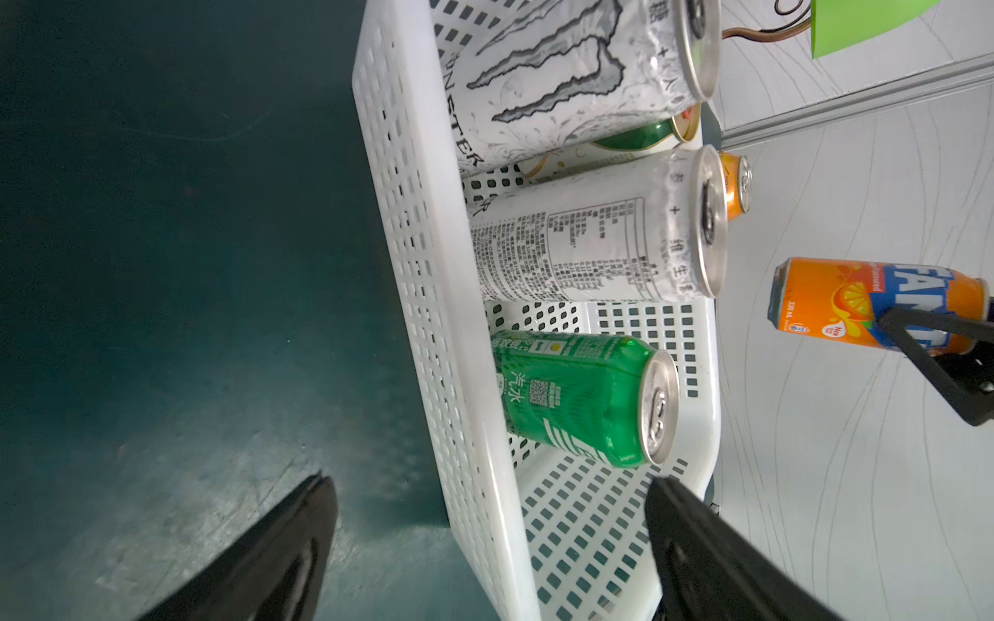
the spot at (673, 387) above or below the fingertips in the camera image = Above
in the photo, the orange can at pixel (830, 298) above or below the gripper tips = Above
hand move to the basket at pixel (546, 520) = Right by 4 centimeters, then down by 15 centimeters, then forward by 9 centimeters
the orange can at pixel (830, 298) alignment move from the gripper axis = Right by 27 centimeters, then down by 4 centimeters
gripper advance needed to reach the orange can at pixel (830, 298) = 19 centimeters
